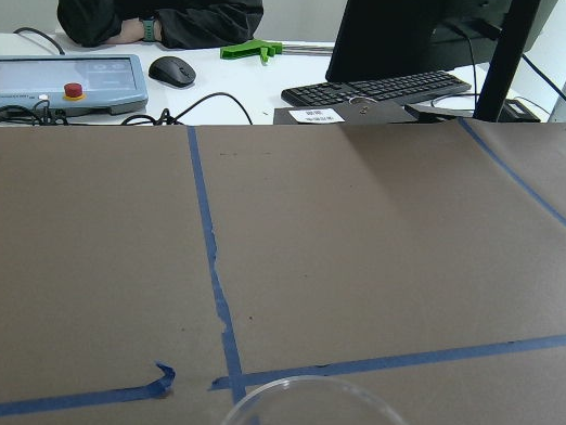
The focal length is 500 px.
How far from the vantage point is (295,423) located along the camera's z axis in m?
0.326

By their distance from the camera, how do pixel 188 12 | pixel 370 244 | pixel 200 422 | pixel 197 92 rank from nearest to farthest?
pixel 200 422
pixel 370 244
pixel 197 92
pixel 188 12

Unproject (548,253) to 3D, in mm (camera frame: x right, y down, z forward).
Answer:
(273, 42, 525)

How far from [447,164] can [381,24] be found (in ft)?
0.726

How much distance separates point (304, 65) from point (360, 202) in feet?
2.328

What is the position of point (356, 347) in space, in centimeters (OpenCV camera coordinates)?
(5.7, 10.6, 39.3)

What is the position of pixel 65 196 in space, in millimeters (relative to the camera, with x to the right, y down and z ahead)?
(-222, -16, 505)

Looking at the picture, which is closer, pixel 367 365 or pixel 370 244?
pixel 367 365

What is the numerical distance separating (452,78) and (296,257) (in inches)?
33.99

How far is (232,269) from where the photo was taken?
44.8 centimetres

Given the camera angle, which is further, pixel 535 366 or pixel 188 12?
pixel 188 12

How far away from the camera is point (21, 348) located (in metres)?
0.353

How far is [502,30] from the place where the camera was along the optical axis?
775 mm

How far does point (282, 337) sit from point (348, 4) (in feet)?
1.560

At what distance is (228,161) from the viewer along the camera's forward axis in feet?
1.963

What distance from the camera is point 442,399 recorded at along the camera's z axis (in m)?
0.363

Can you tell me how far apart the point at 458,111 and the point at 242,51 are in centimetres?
51.3

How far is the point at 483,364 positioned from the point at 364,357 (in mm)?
94

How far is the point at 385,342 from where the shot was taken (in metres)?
0.401

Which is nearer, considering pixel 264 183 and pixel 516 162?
pixel 264 183

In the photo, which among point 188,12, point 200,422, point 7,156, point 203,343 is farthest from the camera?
point 188,12

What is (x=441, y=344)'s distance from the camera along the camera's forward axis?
0.406 m

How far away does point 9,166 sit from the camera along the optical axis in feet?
1.756
